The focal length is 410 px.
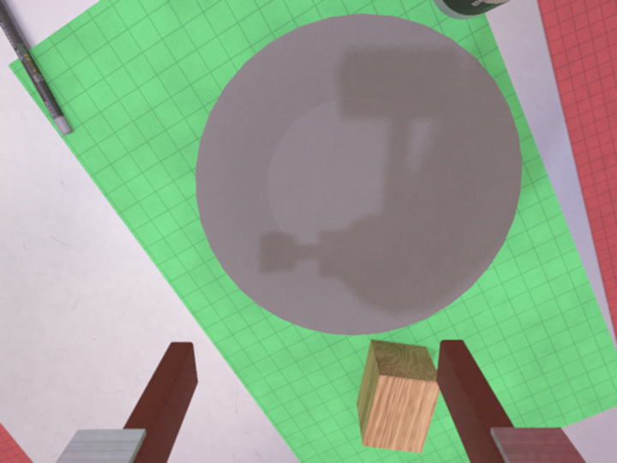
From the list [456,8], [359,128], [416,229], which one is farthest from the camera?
[416,229]

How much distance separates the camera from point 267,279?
0.31m

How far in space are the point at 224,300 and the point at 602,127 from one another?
1206 mm

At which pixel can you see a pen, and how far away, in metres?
[33, 71], 0.278 metres

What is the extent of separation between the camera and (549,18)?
40.49 inches

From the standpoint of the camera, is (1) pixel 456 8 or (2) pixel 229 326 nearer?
(1) pixel 456 8

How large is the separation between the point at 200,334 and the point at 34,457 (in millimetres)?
218

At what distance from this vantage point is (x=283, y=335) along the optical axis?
0.35 metres

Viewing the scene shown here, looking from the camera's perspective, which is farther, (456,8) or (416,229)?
(416,229)

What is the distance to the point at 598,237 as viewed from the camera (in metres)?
1.21

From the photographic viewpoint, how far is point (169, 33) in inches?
10.87

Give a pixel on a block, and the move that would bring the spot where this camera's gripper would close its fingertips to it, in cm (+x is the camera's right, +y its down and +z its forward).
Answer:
[397, 396], offset (6.3, 7.1, 14.3)

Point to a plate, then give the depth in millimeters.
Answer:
(358, 174), 301 millimeters

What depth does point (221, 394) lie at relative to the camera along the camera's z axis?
0.37m

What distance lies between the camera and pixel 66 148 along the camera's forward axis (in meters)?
0.30

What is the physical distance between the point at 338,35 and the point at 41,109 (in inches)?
8.45

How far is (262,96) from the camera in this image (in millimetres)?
274

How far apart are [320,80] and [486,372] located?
280mm

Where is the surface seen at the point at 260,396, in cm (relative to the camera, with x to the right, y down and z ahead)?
(-4.3, 14.8, 36.8)

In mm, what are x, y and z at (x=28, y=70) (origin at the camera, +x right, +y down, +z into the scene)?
(-188, -108, 277)
